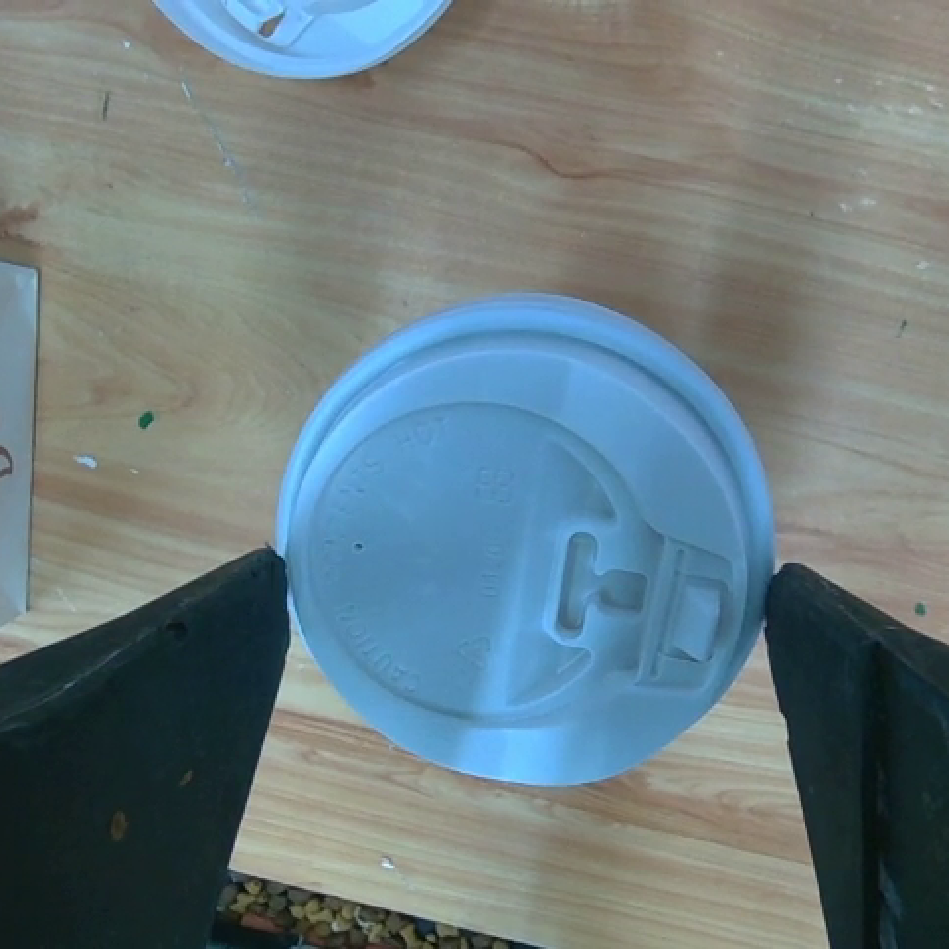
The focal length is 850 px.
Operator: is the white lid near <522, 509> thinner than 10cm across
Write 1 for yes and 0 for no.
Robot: 1
